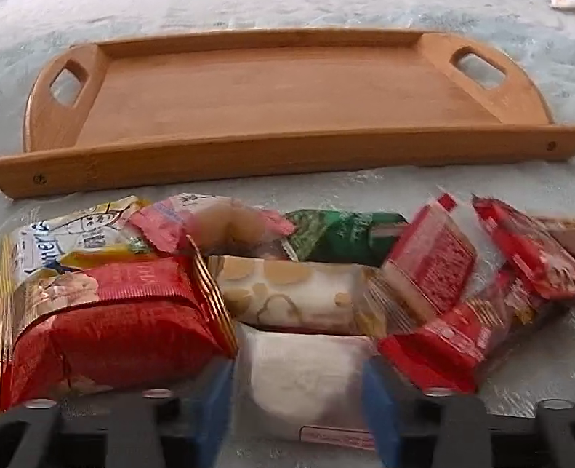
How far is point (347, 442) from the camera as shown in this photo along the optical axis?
0.158m

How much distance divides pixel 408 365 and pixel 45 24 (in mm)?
756

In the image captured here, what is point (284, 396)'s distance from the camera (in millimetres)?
163

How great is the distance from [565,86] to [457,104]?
135 mm

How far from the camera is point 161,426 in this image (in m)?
0.095

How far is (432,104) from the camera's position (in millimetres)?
388

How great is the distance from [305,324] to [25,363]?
0.094 m

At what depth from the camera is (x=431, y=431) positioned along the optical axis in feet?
0.301

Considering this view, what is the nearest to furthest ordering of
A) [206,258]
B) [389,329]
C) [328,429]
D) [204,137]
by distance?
1. [328,429]
2. [389,329]
3. [206,258]
4. [204,137]

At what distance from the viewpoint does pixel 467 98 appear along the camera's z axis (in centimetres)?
40.5

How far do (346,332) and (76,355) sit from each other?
0.090 meters

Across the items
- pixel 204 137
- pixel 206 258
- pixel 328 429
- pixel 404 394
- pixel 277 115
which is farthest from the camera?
pixel 277 115

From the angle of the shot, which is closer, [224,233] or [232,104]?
[224,233]

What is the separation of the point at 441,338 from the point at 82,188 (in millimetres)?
212

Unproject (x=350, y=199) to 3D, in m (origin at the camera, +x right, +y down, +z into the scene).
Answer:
(0.033, -0.018, 0.285)

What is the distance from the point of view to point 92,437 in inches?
3.50

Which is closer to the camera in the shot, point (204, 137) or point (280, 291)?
point (280, 291)

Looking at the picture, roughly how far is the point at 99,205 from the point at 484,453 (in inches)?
8.83

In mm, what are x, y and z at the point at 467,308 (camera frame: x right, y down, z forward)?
(65, 27, 188)

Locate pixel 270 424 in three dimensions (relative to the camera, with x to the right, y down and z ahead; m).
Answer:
(-0.005, 0.059, 0.161)

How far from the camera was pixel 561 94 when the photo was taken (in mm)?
422

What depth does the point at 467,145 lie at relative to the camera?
0.314 metres

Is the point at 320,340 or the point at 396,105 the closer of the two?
the point at 320,340
